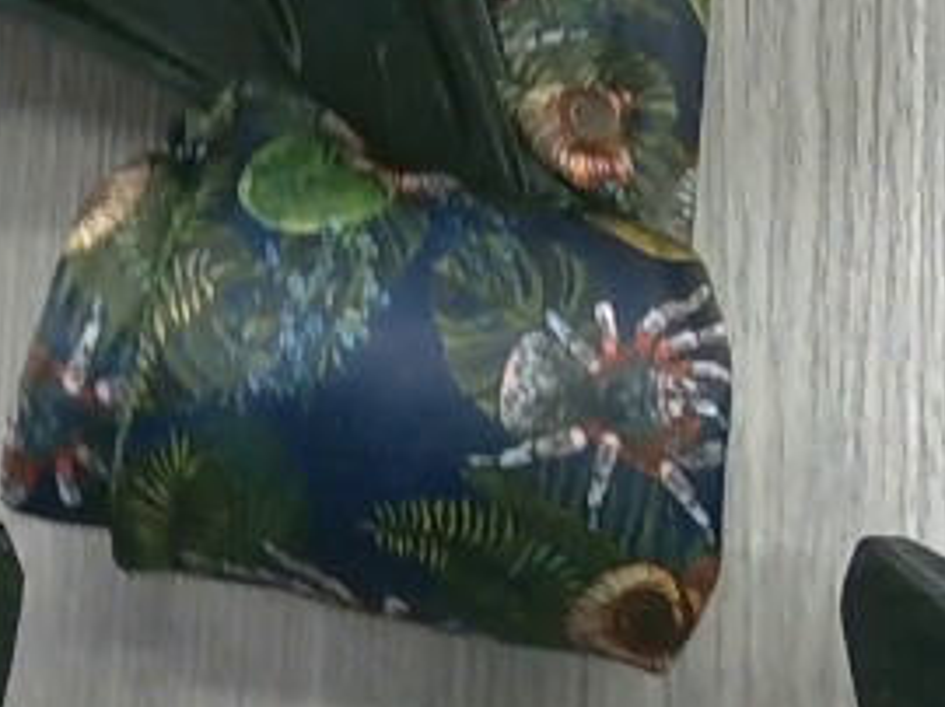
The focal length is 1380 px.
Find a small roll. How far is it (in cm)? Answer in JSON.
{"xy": [341, 379], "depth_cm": 14.6}
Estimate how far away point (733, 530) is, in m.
0.191
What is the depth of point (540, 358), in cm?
14.6
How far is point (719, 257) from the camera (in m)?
0.198
